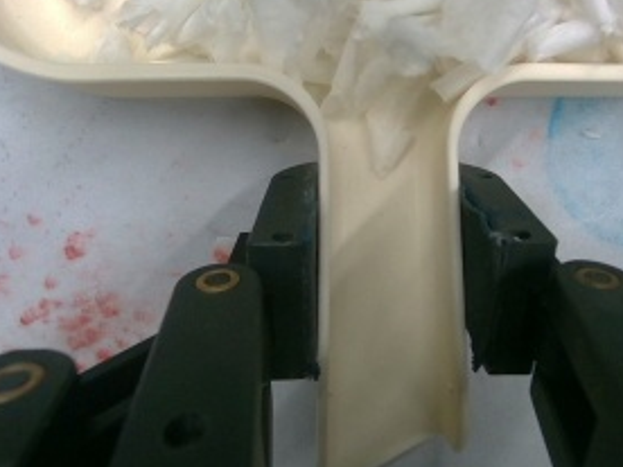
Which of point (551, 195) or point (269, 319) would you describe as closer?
point (269, 319)

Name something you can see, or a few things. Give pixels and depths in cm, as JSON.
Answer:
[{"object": "shreds", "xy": [387, 12], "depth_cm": 8.6}]

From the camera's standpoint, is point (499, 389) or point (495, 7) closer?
point (495, 7)

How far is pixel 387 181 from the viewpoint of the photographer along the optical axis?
0.317 feet

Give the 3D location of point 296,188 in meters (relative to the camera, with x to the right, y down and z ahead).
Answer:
(-0.002, -0.008, 0.084)

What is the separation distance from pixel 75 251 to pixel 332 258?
0.058 metres

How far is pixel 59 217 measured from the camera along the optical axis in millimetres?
113

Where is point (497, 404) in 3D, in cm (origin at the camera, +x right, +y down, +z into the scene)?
(4.2, 3.9, 10.7)

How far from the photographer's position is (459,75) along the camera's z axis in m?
0.087

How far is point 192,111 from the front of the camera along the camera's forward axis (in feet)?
0.370

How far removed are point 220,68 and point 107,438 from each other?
58 millimetres

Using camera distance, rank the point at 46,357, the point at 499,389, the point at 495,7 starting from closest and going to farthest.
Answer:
the point at 46,357
the point at 495,7
the point at 499,389

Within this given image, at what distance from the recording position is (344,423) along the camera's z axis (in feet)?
0.307

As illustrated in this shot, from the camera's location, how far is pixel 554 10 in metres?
0.088

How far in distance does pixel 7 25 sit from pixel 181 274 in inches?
2.29

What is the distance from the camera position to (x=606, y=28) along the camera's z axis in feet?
0.287

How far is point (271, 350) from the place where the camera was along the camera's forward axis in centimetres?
7.3

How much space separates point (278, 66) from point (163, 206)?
42 millimetres
